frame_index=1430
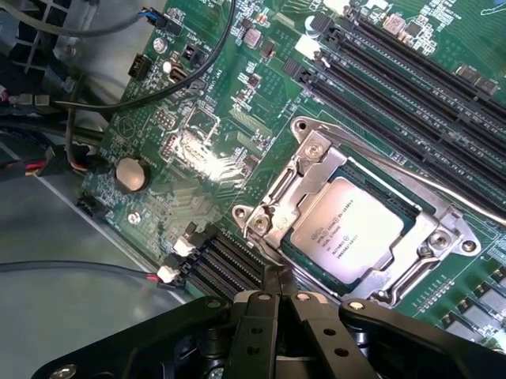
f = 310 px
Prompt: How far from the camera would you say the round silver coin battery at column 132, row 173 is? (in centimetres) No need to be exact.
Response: 18

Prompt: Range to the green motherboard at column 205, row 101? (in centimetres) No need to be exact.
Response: 17

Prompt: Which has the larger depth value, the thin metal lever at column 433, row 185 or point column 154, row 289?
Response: point column 154, row 289

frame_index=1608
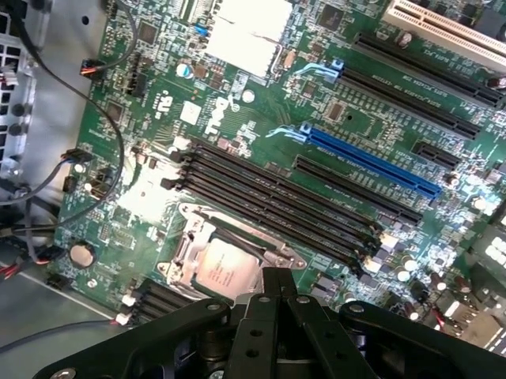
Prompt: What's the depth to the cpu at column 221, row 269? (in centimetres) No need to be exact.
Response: 23

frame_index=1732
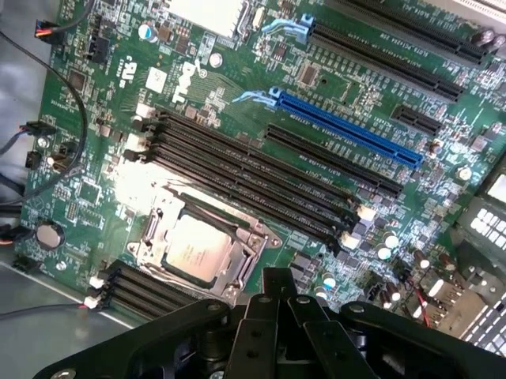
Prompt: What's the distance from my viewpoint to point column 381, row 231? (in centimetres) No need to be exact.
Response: 20

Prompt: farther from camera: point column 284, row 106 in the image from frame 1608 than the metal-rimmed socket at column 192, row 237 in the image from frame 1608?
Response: No

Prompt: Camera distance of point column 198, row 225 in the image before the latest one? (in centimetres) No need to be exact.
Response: 23

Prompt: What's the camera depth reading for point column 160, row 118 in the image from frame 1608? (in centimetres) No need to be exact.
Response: 22

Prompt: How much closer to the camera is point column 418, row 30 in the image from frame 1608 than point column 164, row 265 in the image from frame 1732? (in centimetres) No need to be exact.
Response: 6

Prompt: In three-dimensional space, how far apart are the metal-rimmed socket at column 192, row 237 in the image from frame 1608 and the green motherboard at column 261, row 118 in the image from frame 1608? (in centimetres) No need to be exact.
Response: 10

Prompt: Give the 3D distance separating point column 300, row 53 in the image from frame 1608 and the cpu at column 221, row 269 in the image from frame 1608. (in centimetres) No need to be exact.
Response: 16

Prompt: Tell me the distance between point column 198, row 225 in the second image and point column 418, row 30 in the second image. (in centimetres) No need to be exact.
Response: 18

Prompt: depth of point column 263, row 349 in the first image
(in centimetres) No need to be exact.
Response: 8

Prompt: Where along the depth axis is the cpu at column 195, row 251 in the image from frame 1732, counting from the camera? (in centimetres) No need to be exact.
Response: 22

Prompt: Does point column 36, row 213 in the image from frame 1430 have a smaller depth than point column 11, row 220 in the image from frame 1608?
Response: Yes

